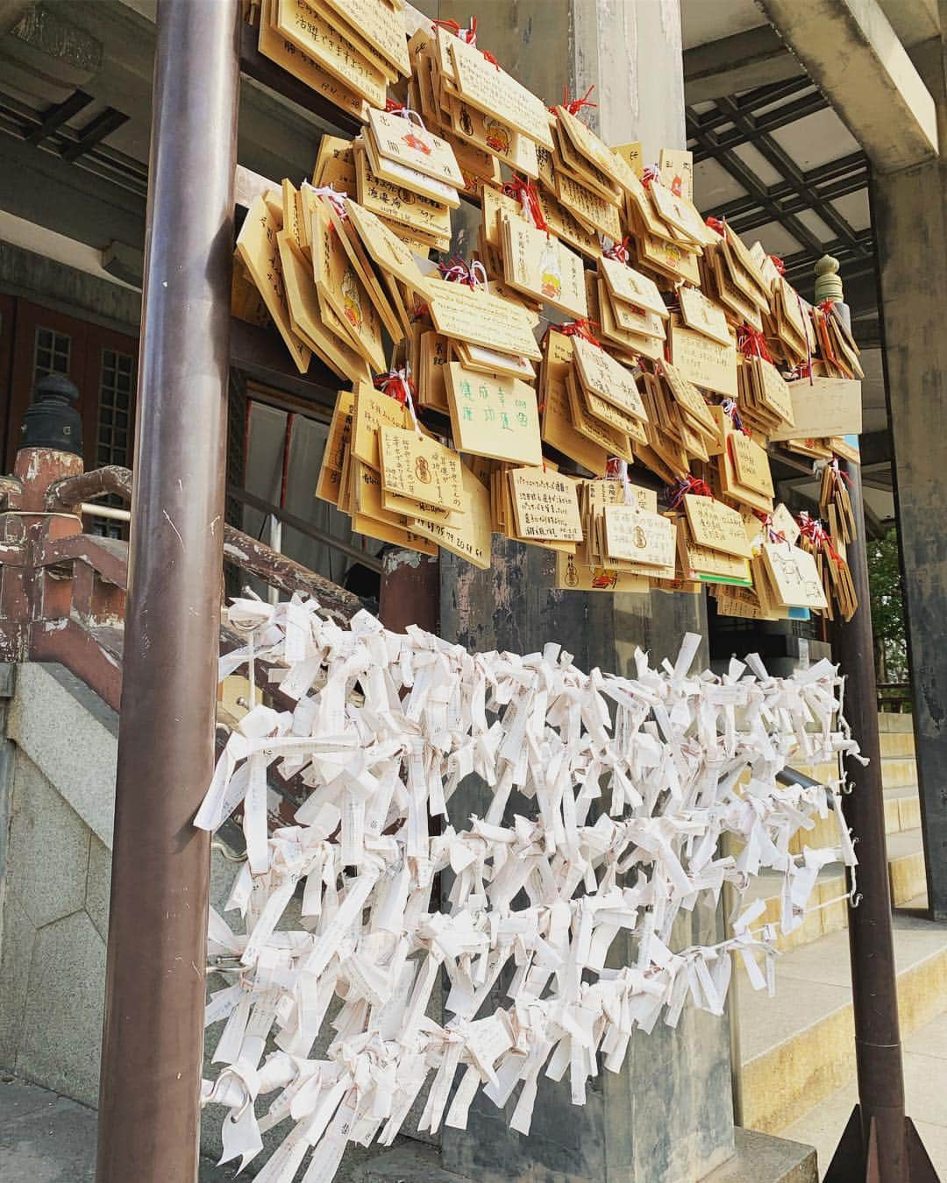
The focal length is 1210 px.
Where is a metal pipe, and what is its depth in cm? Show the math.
Position in the image: (872, 881)
Endpoints: (843, 462), (885, 1177)
Span in the image = sqrt((885 - 843)^2 + (1177 - 462)^2) = 716 px
True span ≈ 145.4 cm
Distance from the camera = focal length * true span / span in the image = 1210 * 145.4 / 716 = 245.7 cm
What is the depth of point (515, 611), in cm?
231.1
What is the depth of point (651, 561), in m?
2.036
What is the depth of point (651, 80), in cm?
248.9
